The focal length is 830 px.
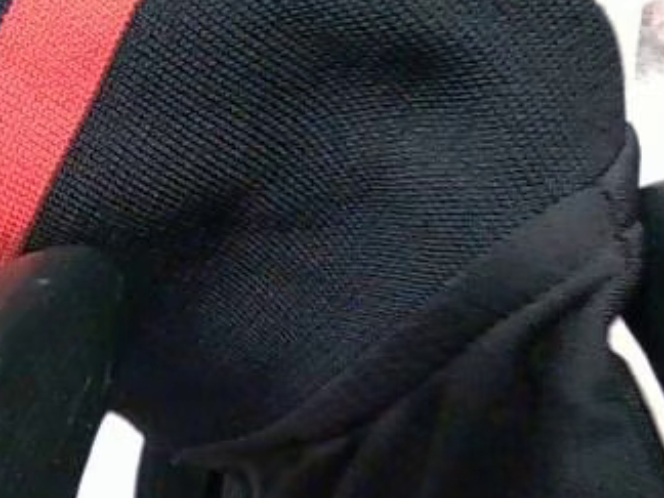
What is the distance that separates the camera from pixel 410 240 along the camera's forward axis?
0.328 feet

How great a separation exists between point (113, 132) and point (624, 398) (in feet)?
0.21

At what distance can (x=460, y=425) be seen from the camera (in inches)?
3.95

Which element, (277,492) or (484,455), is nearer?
(484,455)

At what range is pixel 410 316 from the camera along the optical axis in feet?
0.33

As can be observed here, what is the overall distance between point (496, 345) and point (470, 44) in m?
0.04

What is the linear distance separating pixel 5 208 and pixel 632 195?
0.07m

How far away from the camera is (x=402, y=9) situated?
95 millimetres

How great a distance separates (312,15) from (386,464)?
57 mm

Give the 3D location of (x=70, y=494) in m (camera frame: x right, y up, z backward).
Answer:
(-0.024, -0.022, -0.072)

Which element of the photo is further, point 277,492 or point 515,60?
point 277,492

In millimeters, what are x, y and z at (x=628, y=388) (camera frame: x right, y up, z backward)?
(32, -15, -89)

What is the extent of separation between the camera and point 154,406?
0.12 meters

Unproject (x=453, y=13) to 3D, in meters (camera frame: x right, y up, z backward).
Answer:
(0.014, 0.026, -0.095)

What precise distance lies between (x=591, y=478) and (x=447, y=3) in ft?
0.18

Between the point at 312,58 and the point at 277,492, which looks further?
the point at 277,492

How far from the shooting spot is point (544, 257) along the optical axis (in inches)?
3.84

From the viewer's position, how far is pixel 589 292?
96 mm

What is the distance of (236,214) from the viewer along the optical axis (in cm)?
10.3

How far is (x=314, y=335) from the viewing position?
10.7cm

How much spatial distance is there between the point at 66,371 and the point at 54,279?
13 millimetres
